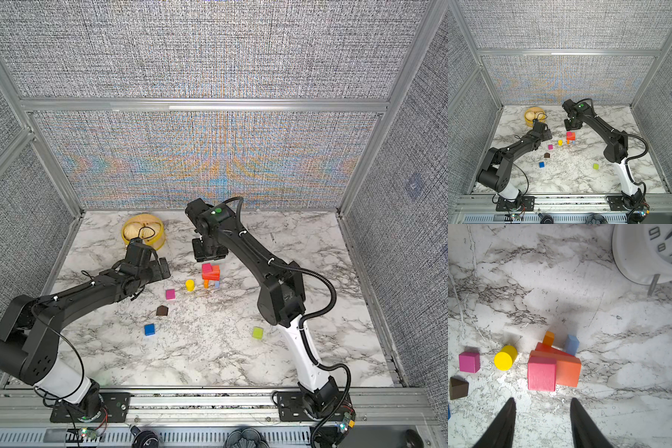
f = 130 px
How much more must the gripper move forward for its fingers to be level with the light-blue leg at (571, 344) (centimeters)? Leave out the unit. 9.6
Compute the displacement from the fingertips to the white alarm clock at (661, 250) in the end-effector frame. [centimeters] Leave out the unit. Use signs: + is left and down and forward. [-13.1, -10.1, 9.9]
Estimate how much forward motion is left before the fingertips draw level with the orange brick at (568, 371). [centimeters] Leave out the unit. 4.8
Gripper needs to go left or right to reach the light-blue leg at (571, 344)? right
Along the gripper's pointing direction, would the orange leg at (548, 338) lie beyond a 20 centimetres advance? (yes/no) no
If the hand keeps moving straight where it points, how far until the fingertips are level with the pink-red cube at (542, 374) (centimeters)? Leave out the unit. 3.8
lateral delta fingertips to the orange brick at (568, 371)
[centimeters] Leave out the unit. Use signs: + is left. -2.9
